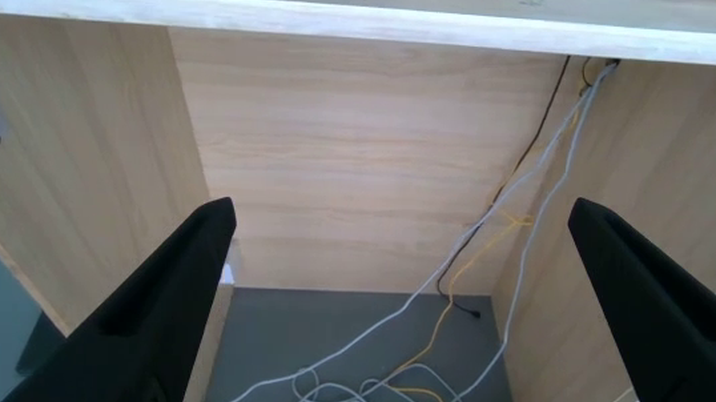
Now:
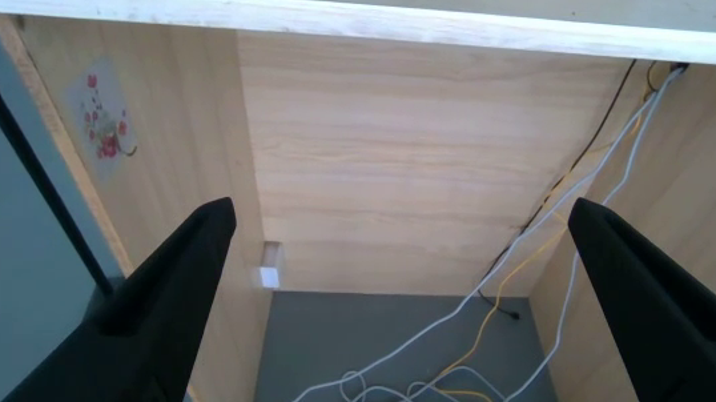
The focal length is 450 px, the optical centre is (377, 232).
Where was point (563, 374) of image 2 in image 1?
[516, 373]
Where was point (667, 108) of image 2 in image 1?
[602, 104]
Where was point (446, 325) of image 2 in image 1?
[404, 322]
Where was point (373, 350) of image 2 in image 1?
[329, 346]
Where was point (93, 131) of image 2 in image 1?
out of view
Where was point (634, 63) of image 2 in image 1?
[568, 58]
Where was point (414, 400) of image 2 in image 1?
[366, 397]
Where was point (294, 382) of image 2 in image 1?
[248, 377]
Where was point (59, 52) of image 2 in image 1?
out of view
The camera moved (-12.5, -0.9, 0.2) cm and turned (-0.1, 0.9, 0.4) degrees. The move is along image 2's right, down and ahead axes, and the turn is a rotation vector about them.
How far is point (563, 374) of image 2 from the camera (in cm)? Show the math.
Same point in image 1: (516, 373)
Lens distortion: small
Corrected for the turn = (516, 373) rotated by (0.1, -0.9, -0.4) degrees = (509, 371)
Shift in x = 509 - 563 = -54 px
Pixels from centre = 509 - 377 = 132 px
Depth = (focal length * move right - pixels from centre * move ahead) / shift = (450 * (-12.5) - 132 * 0.2) / (-54) = (-5625 - 26.4) / (-54) = -5651.4 / (-54) = 104.7 cm
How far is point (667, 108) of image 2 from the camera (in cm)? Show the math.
Same point in image 1: (602, 104)
Lens distortion: small
Corrected for the turn = (602, 104) rotated by (0.1, -0.9, -0.4) degrees = (592, 103)
Shift in x = 592 - 667 = -75 px
Pixels from centre = 592 - 377 = 215 px
Depth = (focal length * move right - pixels from centre * move ahead) / shift = (450 * (-12.5) - 215 * 0.2) / (-75) = (-5625 - 43) / (-75) = -5668 / (-75) = 75.6 cm
